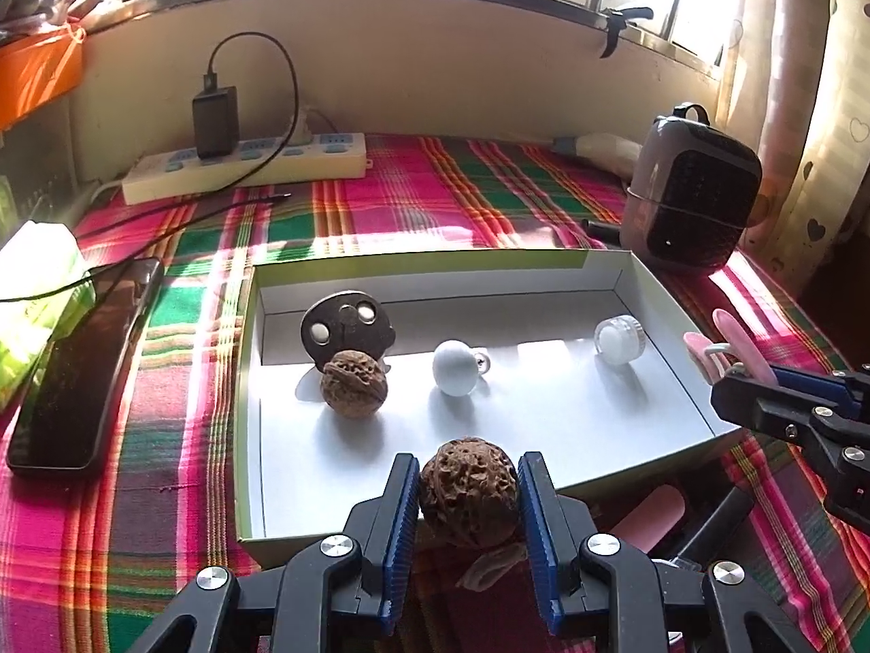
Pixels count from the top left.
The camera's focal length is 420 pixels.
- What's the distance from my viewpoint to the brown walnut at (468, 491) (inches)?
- About 4.0 in.
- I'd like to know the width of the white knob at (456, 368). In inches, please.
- About 0.9 in.
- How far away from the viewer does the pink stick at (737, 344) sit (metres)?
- About 0.138 m.
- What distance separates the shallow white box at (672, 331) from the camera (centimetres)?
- About 24.2 cm.
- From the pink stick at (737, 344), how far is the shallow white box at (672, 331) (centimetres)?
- About 10.8 cm.
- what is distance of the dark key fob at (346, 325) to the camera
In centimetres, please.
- About 19.7 cm.
